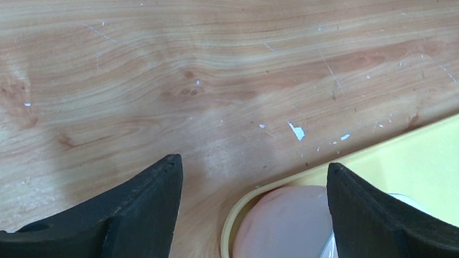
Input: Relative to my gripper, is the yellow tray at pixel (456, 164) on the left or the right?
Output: Right.
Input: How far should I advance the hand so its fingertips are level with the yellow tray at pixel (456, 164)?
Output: 9.4 centimetres.
